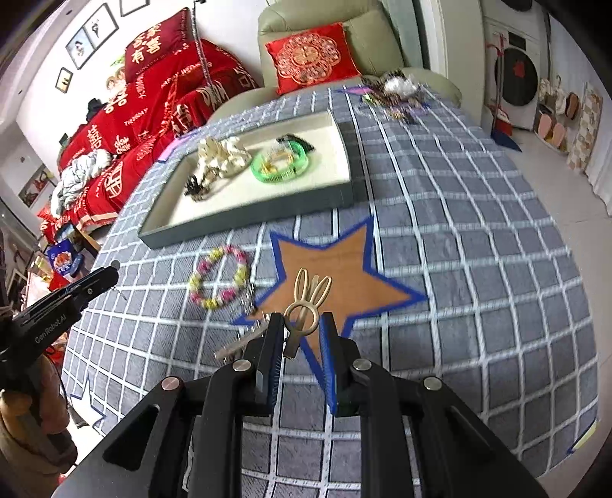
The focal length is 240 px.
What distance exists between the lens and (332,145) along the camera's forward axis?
1.031ft

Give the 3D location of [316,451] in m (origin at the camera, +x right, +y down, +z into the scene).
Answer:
(0.012, 0.134, 0.127)

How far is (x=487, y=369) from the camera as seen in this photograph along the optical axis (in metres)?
0.119

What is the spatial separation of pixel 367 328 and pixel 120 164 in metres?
1.746

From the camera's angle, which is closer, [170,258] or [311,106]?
[170,258]

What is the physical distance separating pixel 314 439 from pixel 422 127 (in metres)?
0.426

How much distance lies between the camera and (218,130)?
1.690 feet

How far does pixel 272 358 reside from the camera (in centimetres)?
7.8

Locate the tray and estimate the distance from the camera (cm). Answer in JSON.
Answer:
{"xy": [245, 218], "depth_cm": 25.3}

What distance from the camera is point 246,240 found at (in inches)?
9.92

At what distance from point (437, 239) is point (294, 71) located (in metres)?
1.103

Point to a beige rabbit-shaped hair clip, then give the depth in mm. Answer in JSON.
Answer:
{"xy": [308, 297], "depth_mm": 139}

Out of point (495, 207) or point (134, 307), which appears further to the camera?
point (134, 307)

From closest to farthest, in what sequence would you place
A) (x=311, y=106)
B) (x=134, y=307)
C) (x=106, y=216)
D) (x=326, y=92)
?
(x=134, y=307), (x=311, y=106), (x=326, y=92), (x=106, y=216)

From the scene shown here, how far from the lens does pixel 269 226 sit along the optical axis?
254 mm

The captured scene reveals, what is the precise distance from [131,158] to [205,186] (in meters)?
1.327

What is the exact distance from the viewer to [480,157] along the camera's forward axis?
23.2cm

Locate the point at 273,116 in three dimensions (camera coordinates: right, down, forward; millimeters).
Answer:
(-58, -324, 452)

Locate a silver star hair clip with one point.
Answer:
(241, 345)

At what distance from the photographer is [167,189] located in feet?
1.128
